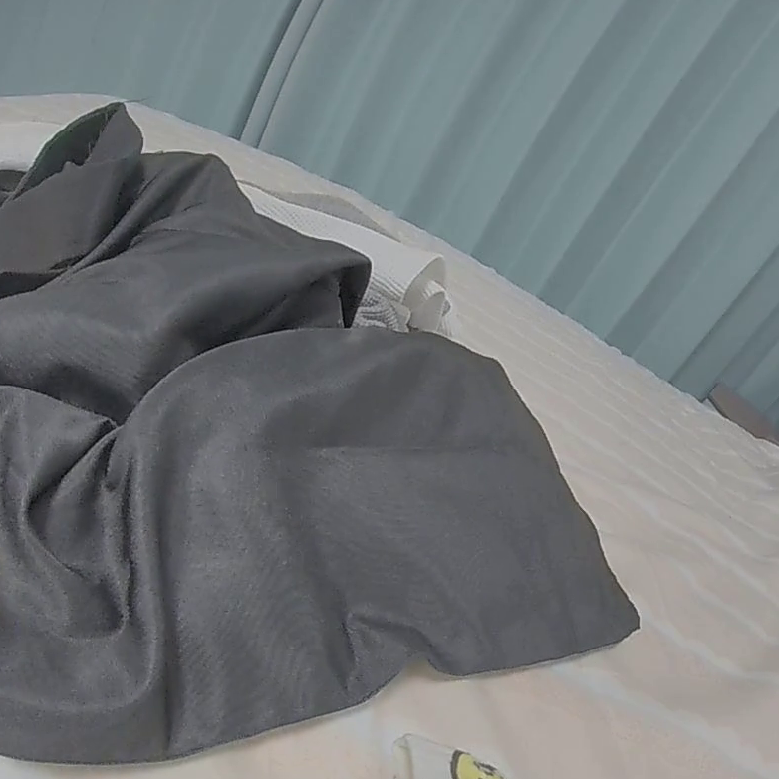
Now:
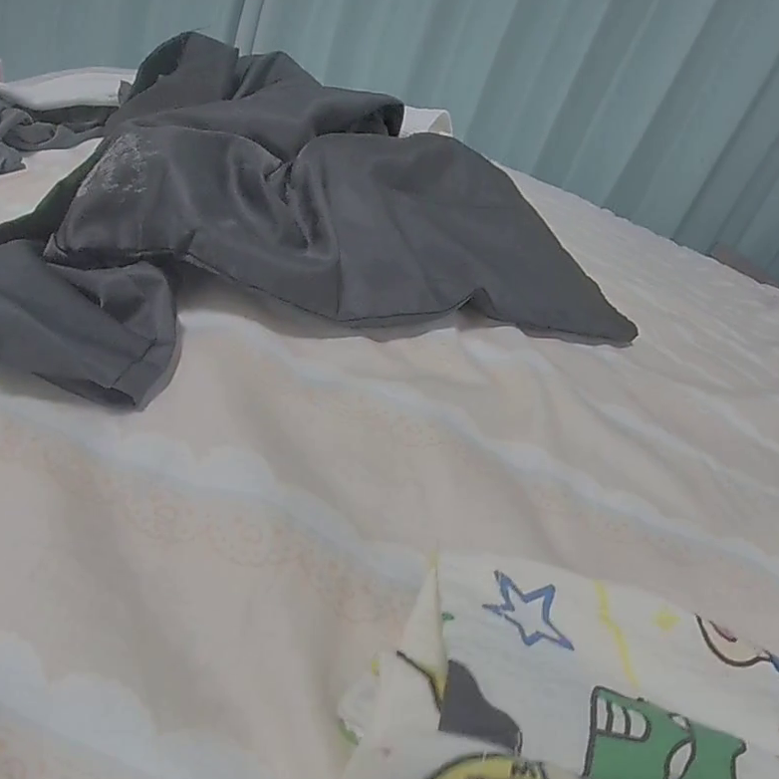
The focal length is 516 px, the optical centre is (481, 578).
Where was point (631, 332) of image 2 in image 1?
[630, 623]
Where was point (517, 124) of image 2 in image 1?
[532, 237]
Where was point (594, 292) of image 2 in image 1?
[593, 555]
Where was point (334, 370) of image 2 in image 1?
out of view
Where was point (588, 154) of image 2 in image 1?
[598, 282]
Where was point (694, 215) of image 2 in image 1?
[699, 356]
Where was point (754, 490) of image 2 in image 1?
out of view
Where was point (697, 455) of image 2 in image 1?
out of view
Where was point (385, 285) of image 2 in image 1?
[255, 673]
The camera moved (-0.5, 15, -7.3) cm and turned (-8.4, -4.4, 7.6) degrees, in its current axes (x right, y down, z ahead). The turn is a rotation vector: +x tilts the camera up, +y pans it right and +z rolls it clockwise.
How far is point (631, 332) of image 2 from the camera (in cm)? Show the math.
In image 1: (630, 623)
Lens distortion: too large to triangulate
Estimated depth ~ 34.9 cm
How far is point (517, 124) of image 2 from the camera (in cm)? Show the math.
In image 1: (532, 237)
Lens distortion: too large to triangulate
Estimated depth ~ 101.4 cm
